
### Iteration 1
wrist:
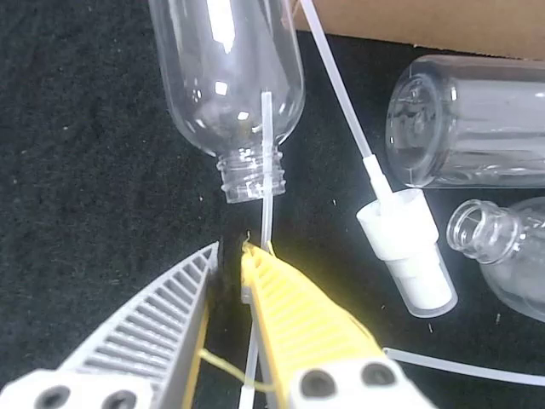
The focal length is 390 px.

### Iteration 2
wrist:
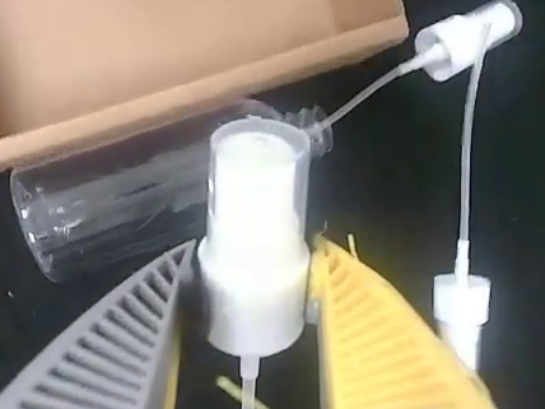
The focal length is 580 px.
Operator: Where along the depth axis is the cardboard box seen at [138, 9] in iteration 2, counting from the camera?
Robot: It's 26.3cm away.
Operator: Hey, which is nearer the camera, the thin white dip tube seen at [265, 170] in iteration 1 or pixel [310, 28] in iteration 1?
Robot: Should be the thin white dip tube seen at [265, 170] in iteration 1.
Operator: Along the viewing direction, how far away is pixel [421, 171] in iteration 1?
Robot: About 12.6cm from the camera.
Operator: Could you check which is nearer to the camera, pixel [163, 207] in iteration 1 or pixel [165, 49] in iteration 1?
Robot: Closer: pixel [165, 49] in iteration 1
